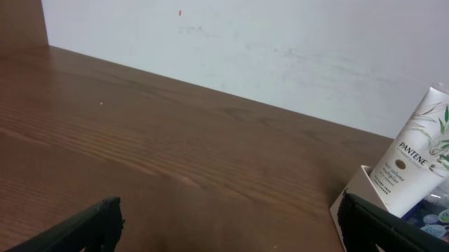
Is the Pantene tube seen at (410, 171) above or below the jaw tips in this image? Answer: above
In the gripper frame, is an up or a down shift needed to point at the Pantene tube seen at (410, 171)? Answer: down
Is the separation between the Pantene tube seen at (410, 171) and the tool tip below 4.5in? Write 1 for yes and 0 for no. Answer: 0
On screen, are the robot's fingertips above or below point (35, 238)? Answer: above
